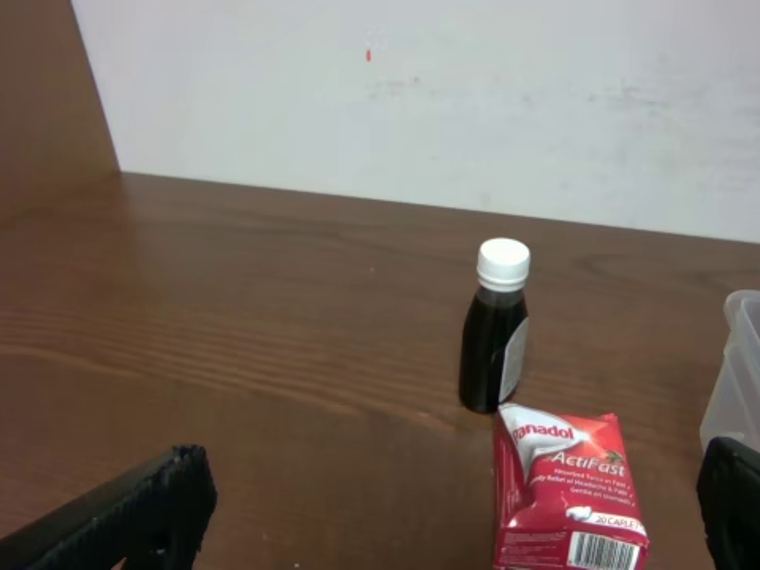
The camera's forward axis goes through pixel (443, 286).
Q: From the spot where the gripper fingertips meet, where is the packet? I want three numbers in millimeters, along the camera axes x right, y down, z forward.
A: [59, 72, 142]
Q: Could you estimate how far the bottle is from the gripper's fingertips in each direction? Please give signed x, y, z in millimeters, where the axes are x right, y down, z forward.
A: [31, -5, 215]
